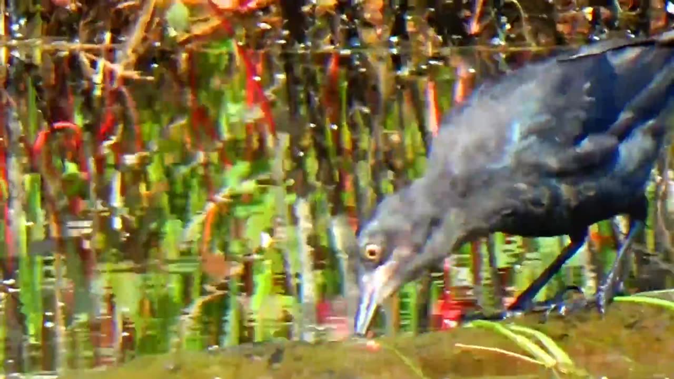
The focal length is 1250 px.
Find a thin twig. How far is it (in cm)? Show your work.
Location: (501, 352)
Opposite edges: (455, 343), (546, 365)
Size in pixels = √((546 - 455)² + (365 - 343)²) = 94 px
True size ≈ 3.8 cm
Depth = focal length · true size / size in pixels = 1250 · 3.8 / 94 = 50.5 cm
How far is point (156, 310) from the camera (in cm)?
64.2
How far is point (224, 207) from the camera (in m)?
0.64
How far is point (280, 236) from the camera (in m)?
0.65
